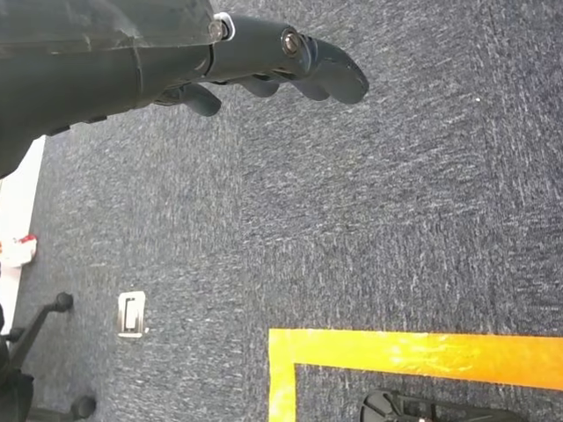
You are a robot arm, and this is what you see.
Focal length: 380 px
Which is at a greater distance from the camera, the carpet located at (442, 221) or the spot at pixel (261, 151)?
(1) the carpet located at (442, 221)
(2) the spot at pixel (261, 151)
(2)
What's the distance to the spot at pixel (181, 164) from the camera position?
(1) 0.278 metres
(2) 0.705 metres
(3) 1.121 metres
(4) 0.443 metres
(3)
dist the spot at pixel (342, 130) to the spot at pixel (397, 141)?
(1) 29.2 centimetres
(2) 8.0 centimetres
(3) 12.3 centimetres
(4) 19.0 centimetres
(3)
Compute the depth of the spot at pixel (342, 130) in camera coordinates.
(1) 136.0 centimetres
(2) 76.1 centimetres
(2)
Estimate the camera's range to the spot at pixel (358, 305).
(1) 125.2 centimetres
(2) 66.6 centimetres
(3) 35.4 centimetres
(2)
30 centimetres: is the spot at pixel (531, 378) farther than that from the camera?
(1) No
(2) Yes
(2)
